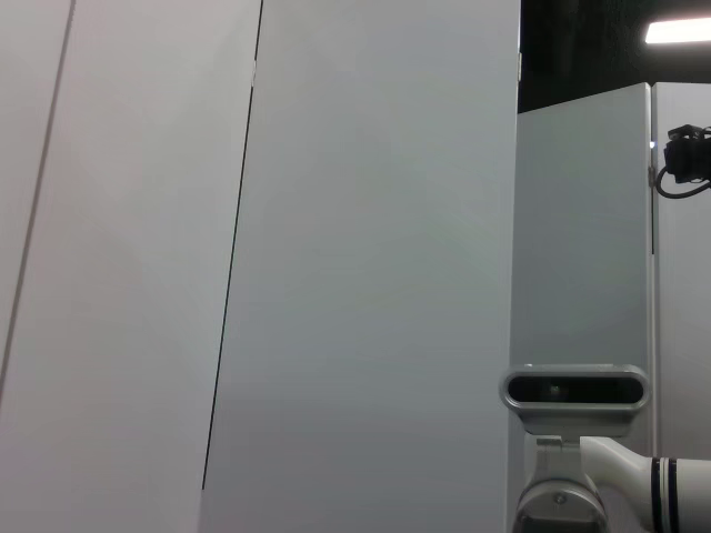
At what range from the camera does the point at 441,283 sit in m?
0.908

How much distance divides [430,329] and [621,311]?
23.40 inches

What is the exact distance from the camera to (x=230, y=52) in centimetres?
96.8

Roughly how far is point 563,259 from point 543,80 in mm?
2817

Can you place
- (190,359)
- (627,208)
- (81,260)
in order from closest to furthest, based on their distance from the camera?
1. (81,260)
2. (190,359)
3. (627,208)

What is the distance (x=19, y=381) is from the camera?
0.597m

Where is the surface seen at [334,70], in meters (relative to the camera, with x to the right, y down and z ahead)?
(-0.020, -0.298, 1.011)

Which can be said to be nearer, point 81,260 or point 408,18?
point 81,260

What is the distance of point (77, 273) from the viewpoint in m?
0.665

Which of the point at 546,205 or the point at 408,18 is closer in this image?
the point at 408,18

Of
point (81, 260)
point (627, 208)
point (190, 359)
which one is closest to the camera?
point (81, 260)

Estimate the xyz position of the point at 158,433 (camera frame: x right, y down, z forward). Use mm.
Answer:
(-229, 198, 820)

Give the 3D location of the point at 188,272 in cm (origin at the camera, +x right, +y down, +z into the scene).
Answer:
(-20.7, 0.4, 87.6)

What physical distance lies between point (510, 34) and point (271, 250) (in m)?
0.459

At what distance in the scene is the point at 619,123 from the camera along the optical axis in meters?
1.405

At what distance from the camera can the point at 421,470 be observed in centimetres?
85.7

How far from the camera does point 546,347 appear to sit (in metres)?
1.327

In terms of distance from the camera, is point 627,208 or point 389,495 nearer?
point 389,495

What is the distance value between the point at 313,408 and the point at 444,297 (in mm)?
229

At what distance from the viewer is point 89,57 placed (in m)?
0.670

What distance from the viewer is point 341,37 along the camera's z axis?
1023 millimetres

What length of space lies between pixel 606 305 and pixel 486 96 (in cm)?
57.5

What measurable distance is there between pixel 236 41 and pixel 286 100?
0.107 metres
